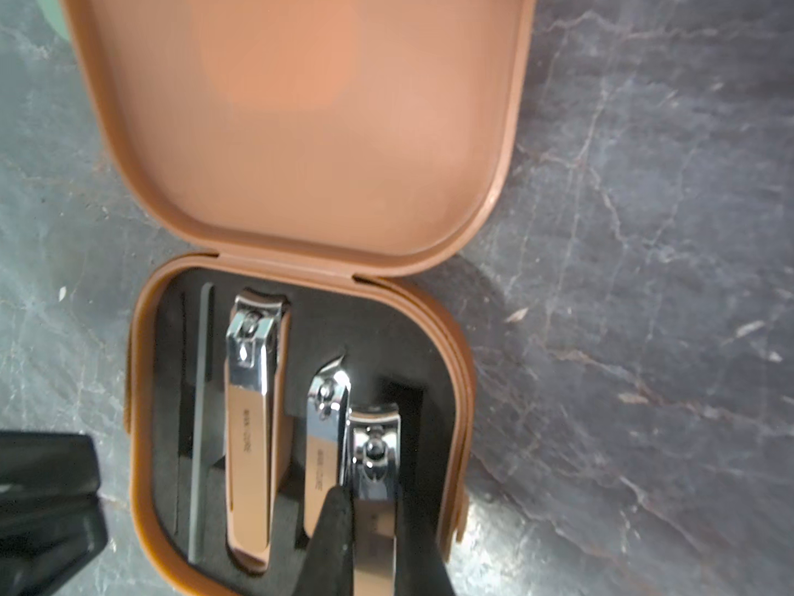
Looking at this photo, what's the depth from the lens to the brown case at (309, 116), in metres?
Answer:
The depth is 0.087 m.
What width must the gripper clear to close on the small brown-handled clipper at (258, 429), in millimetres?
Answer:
Looks like 20 mm.
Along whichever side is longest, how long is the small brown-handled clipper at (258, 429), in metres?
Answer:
It's about 0.085 m long.
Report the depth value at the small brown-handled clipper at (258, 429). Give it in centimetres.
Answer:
Looks like 10.9 cm.
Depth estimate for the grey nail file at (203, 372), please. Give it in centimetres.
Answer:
Around 11.7 cm.
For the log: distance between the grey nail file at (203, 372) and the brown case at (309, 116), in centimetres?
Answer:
Roughly 7.8 cm in a straight line.
